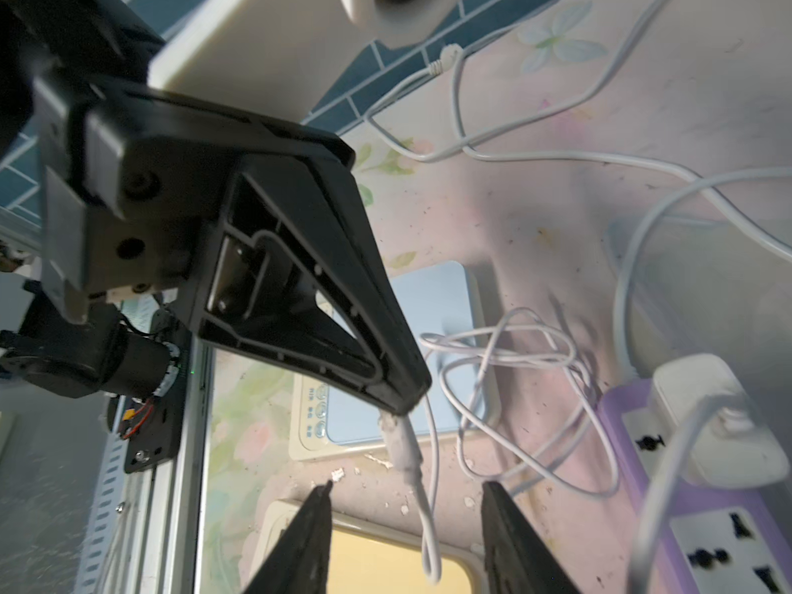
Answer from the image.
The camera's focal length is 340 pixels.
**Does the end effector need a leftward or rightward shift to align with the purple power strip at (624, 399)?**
That's right.

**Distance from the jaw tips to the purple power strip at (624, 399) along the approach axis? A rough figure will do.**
10 cm along the approach axis.

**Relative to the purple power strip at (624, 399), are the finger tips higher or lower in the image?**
The finger tips are lower in the image.

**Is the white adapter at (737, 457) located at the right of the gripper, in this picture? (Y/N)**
Y

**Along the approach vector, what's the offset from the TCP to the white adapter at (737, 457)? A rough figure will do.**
3 cm from the fingertips.

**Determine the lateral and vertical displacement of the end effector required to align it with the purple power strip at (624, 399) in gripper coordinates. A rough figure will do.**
Shift 14 cm to the right and 5 cm down.

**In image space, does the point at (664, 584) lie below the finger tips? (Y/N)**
Y.

